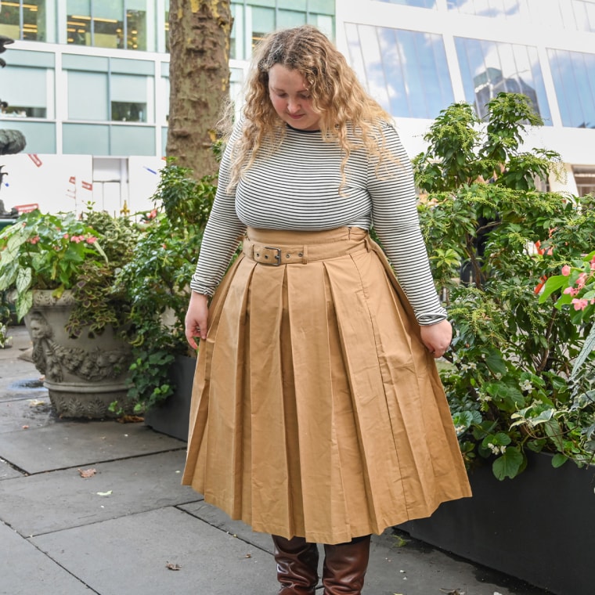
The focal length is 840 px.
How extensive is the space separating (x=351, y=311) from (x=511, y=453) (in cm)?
88

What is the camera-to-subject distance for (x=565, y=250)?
120 inches

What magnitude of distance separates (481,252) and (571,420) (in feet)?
3.14

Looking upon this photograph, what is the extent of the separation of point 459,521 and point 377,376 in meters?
0.98

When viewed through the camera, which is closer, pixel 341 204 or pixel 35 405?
pixel 341 204

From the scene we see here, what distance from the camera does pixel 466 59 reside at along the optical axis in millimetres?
40219

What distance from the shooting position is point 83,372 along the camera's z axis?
216 inches

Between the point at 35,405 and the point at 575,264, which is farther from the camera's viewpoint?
the point at 35,405

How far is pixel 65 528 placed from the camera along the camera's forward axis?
3.56 meters

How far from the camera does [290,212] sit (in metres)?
2.49

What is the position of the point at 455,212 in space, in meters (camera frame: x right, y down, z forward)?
(0.60, -0.32, 3.20)

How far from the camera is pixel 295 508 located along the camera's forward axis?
8.32ft

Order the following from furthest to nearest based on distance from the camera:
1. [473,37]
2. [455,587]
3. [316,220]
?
[473,37] → [455,587] → [316,220]

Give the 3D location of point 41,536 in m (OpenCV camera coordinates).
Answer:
(-1.05, 0.98, 3.46)

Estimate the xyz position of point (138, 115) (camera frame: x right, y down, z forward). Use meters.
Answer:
(-5.99, -6.88, 31.86)

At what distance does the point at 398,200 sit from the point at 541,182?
134 cm

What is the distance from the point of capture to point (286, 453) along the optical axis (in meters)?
2.52

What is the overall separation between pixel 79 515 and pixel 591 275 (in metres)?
2.47

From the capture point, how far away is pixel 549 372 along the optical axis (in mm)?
3121

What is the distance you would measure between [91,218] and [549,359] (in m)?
3.64

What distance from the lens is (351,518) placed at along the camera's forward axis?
8.07ft

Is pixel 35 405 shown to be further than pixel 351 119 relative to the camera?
Yes

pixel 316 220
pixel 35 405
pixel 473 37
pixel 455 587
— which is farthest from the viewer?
pixel 473 37
